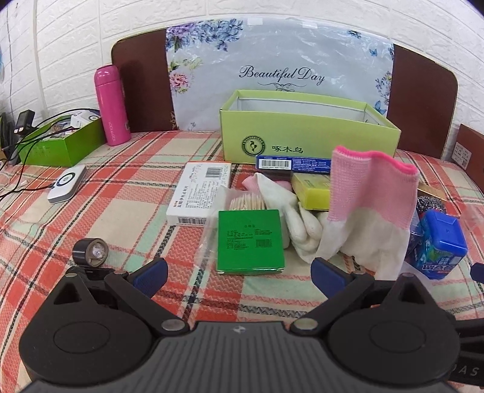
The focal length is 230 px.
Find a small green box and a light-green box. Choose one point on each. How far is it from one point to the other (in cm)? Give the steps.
Small green box: at (249, 235), depth: about 20.6 cm
Light-green box: at (261, 121), depth: about 30.5 cm
Gap in the image plane: about 14.8 cm
Depth gap = 30.5 - 20.6 = 9.9 cm
Total distance = sqrt(gap in the image plane^2 + depth gap^2) = sqrt(14.8^2 + 9.9^2) = 17.8 cm
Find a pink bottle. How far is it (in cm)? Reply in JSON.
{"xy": [109, 97], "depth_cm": 40.6}
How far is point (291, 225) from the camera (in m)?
0.208
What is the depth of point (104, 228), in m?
0.249
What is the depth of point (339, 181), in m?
0.144
